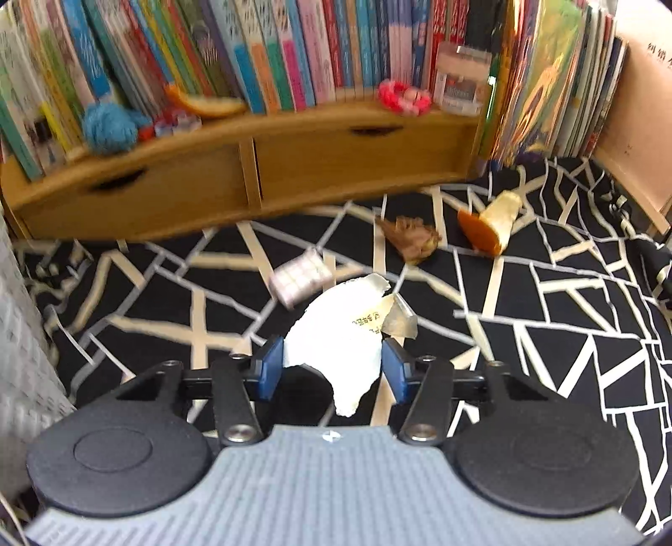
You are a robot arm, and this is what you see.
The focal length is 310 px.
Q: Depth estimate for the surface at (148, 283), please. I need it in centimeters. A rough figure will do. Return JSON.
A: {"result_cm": 22}
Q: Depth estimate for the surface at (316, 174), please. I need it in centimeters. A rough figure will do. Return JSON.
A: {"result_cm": 28}
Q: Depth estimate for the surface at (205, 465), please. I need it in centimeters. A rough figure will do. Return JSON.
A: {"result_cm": 5}
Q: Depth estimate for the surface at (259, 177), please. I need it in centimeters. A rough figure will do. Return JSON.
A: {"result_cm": 26}
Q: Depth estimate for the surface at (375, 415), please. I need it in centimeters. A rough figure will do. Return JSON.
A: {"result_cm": 16}
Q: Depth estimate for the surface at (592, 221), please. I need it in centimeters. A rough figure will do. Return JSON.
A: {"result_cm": 29}
